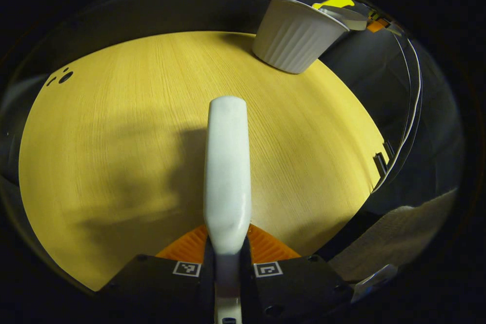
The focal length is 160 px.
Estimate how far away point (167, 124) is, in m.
0.17
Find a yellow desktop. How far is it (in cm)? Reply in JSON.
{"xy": [109, 135], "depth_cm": 14.7}
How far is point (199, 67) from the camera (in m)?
0.21
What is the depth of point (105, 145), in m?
0.14
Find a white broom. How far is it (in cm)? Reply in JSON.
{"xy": [227, 170], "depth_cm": 10.8}
